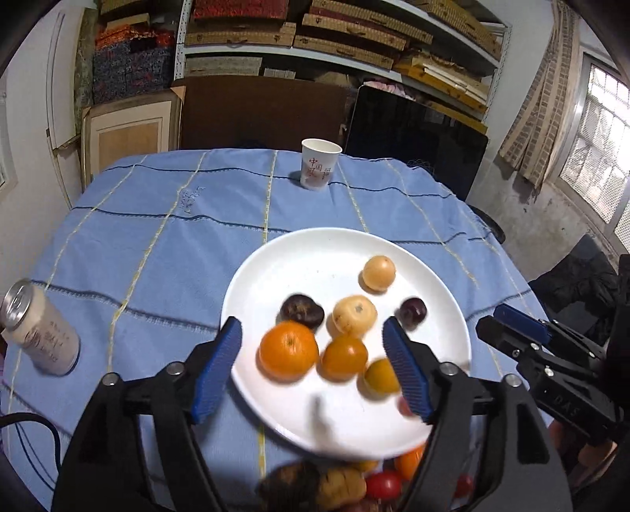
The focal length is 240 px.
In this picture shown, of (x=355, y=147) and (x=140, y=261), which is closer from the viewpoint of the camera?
(x=140, y=261)

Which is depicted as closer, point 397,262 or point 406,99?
point 397,262

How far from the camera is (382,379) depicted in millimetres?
175

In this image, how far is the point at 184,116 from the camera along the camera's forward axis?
927 millimetres

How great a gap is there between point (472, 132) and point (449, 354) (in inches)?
61.13

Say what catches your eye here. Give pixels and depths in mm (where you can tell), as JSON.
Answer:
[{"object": "dark brown fruit", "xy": [301, 311], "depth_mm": 209}, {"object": "paper cup", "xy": [319, 169], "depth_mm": 403}, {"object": "dark plum", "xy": [413, 311], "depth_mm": 237}, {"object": "white plate", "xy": [275, 256], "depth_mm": 259}, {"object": "drink can", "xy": [39, 326]}]

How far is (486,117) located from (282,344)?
1.930 m

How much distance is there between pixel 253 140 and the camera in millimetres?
1093

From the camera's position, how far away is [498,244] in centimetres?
41.6

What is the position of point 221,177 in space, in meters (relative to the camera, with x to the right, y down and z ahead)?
(-0.167, -0.154, 0.411)

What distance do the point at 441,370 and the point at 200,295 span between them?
23.3 cm

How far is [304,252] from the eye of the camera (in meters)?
0.281

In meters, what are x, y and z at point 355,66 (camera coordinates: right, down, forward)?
(0.225, -0.989, 0.932)

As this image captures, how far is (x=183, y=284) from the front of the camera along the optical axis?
24.1cm

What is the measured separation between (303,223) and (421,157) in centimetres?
121.1

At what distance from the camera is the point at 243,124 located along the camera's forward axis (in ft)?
3.386

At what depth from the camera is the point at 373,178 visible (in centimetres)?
52.1

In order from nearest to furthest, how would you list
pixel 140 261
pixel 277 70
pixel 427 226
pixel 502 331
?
1. pixel 502 331
2. pixel 140 261
3. pixel 427 226
4. pixel 277 70
